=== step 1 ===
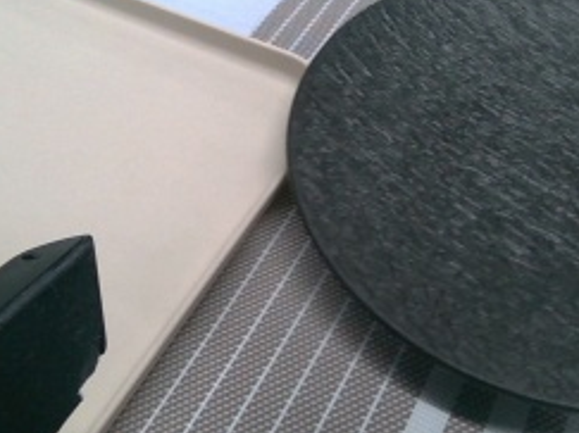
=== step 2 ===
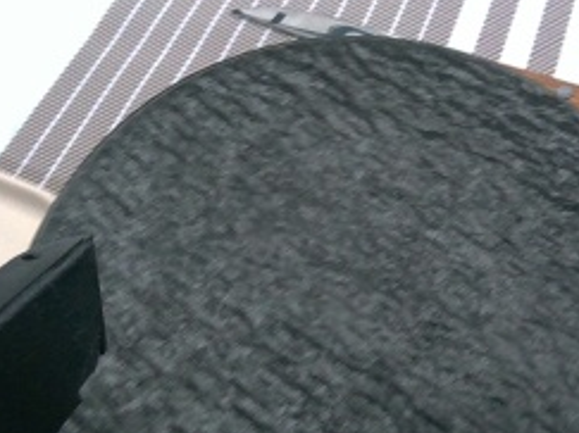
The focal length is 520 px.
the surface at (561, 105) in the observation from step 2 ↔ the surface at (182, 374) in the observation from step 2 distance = 15 cm
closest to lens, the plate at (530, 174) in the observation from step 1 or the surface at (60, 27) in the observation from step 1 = the plate at (530, 174) in the observation from step 1
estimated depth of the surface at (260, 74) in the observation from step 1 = 26 cm
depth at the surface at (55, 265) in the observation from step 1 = 8 cm
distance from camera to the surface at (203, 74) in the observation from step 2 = 19 cm
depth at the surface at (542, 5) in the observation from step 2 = 23 cm
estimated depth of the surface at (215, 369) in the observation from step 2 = 16 cm
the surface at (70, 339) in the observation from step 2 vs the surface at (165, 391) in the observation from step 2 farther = the surface at (165, 391) in the observation from step 2
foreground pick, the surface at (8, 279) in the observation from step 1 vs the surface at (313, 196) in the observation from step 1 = the surface at (8, 279) in the observation from step 1
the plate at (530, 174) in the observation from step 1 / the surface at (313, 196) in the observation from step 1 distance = 9 cm
